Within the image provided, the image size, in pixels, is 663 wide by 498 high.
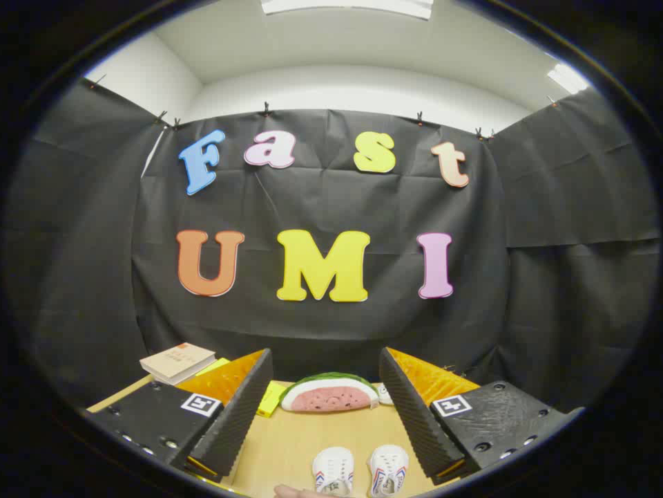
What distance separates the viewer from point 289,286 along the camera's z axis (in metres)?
0.826

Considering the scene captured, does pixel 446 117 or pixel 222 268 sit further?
pixel 446 117

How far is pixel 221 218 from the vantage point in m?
0.856

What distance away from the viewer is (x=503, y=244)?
2.681ft

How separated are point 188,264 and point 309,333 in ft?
1.992

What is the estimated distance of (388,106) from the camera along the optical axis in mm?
967

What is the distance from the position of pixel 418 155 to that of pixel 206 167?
102.4 centimetres

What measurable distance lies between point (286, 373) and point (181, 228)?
0.855 m

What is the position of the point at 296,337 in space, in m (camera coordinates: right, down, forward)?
(-0.136, 0.389, 0.790)

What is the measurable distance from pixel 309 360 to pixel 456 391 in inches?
32.99

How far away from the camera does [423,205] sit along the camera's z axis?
2.860 ft

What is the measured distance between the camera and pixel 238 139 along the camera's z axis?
0.918m

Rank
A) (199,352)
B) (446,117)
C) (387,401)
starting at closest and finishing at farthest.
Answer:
1. (387,401)
2. (199,352)
3. (446,117)

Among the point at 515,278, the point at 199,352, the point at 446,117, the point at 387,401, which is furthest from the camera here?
the point at 446,117

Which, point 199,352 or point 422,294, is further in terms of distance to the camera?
point 422,294

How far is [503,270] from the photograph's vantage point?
0.804 meters

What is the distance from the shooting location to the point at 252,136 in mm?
924

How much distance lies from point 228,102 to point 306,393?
1.700 m

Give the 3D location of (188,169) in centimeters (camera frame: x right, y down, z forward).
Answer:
(-73.1, -46.7, 89.1)

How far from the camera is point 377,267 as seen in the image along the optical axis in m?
0.842

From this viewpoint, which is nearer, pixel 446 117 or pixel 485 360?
pixel 485 360

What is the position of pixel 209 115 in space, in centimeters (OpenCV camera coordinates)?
(-75.3, -95.1, 96.1)

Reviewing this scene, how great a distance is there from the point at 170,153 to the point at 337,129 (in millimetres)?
945
